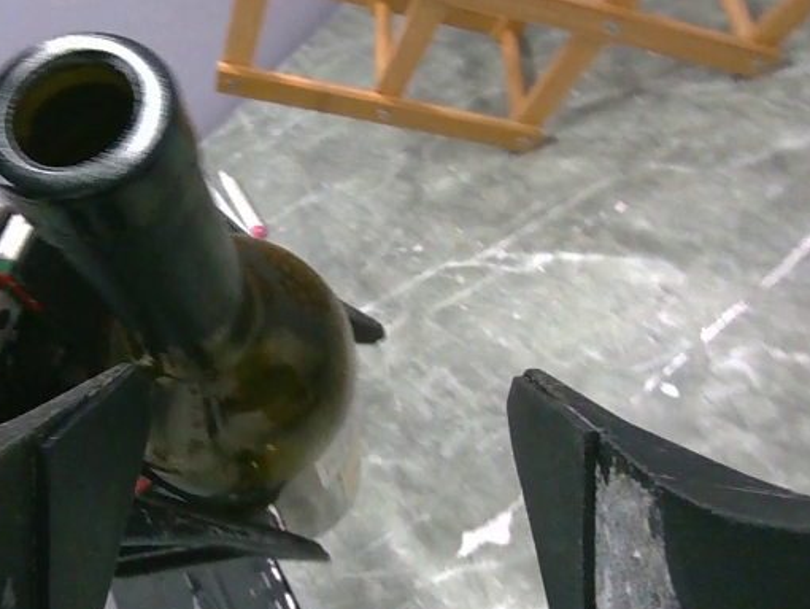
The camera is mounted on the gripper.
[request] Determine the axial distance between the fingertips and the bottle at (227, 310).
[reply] 0.013 metres.
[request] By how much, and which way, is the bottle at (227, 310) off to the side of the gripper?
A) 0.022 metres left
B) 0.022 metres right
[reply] A) 0.022 metres left
